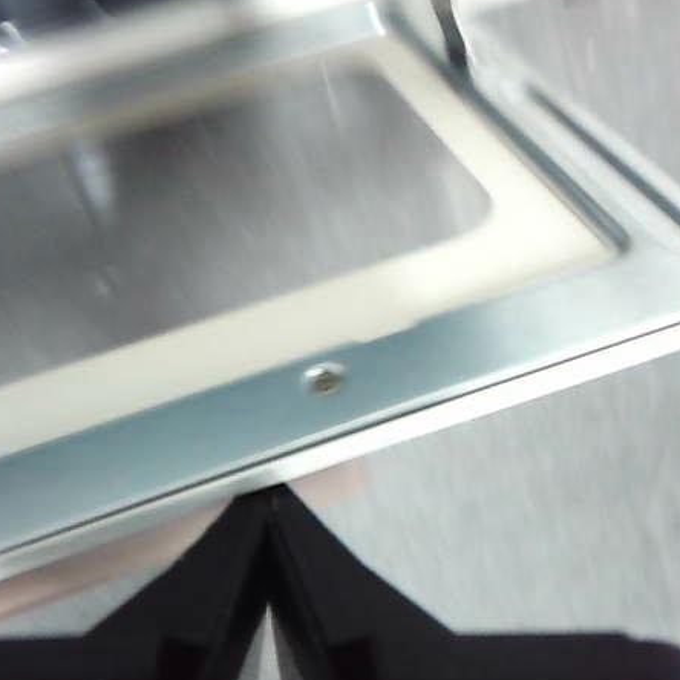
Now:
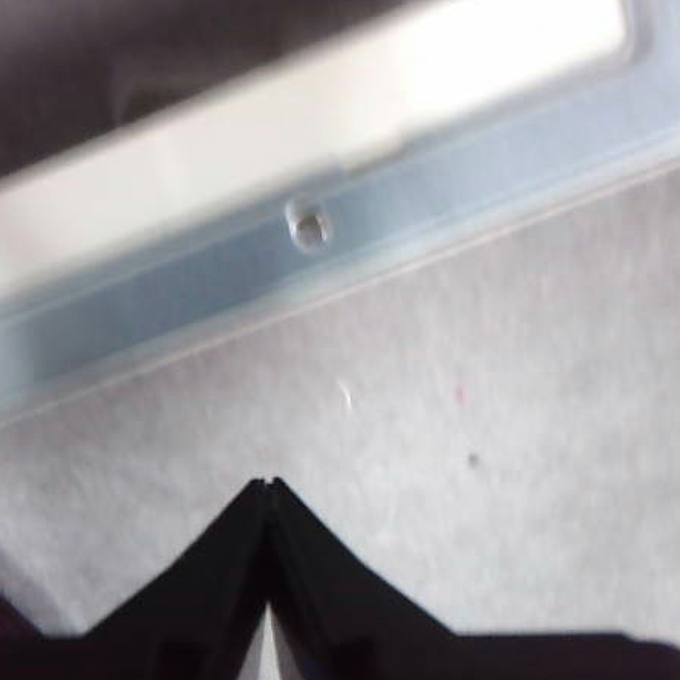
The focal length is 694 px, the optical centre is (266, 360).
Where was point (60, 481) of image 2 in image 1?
out of view
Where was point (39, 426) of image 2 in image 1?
hidden
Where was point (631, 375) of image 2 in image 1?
hidden
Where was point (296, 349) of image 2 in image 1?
hidden
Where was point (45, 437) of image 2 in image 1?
hidden
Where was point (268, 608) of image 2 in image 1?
on the gripper
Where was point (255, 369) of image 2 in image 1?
hidden
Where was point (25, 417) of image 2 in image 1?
hidden
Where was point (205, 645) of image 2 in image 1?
on the gripper
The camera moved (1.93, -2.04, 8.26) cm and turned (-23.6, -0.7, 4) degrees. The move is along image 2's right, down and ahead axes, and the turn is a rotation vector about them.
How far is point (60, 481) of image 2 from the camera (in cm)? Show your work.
Same point in image 1: out of view, so can't triangulate
Depth ~ 22.2 cm
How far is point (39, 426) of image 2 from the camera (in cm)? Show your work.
Same point in image 1: hidden, so can't triangulate
Depth ~ 21.3 cm
